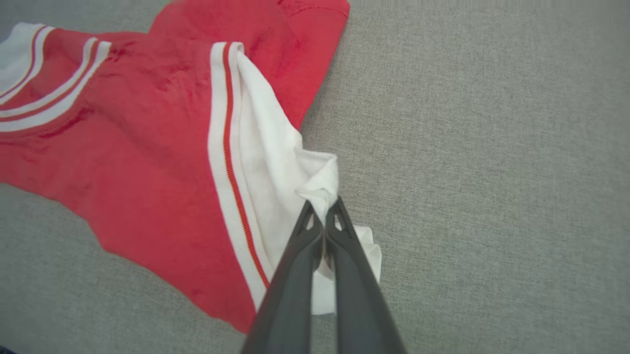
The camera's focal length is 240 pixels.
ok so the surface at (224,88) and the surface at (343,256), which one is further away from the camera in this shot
surface at (224,88)
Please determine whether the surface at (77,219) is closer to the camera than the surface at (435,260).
No.
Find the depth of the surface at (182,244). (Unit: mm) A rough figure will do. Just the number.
136
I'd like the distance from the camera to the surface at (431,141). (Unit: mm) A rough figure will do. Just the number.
168
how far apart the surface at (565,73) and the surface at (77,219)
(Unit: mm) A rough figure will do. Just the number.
395
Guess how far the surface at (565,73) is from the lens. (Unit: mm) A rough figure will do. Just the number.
186
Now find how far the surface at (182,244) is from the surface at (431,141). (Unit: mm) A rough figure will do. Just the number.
171
